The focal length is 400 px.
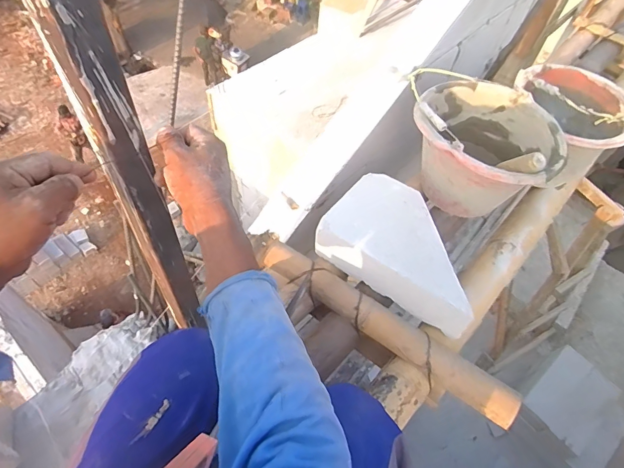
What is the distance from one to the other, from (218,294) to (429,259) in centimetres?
45.7

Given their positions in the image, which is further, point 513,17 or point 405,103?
point 513,17

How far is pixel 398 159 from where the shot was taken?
3.831 feet

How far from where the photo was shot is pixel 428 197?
926mm

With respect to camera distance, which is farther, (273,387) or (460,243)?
(460,243)

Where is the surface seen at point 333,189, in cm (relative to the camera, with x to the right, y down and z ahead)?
(5.0, -10.7, 94.5)

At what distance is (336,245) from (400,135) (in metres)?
0.440

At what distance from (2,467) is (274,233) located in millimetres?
604

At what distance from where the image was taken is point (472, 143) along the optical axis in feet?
3.125

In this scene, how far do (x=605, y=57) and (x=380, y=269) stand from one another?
1361mm

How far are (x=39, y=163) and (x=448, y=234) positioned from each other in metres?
0.808

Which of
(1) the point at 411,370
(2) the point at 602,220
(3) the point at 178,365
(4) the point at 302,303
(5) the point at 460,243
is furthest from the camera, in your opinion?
(2) the point at 602,220

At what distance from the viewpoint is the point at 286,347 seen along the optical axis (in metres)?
0.322

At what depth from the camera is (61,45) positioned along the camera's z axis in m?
0.295

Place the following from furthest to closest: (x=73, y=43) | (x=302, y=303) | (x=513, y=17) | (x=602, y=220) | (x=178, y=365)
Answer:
1. (x=602, y=220)
2. (x=513, y=17)
3. (x=302, y=303)
4. (x=178, y=365)
5. (x=73, y=43)

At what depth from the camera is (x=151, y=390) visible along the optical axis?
0.512 meters

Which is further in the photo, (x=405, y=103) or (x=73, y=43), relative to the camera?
(x=405, y=103)

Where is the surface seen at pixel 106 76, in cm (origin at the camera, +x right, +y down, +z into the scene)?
(-17.1, -13.1, 33.2)

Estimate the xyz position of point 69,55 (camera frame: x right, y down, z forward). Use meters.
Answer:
(-0.183, -0.135, 0.300)

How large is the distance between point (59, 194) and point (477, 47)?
1.197m

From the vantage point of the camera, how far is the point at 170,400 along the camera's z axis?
505 mm

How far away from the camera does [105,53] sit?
324 mm

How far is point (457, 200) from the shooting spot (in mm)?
855
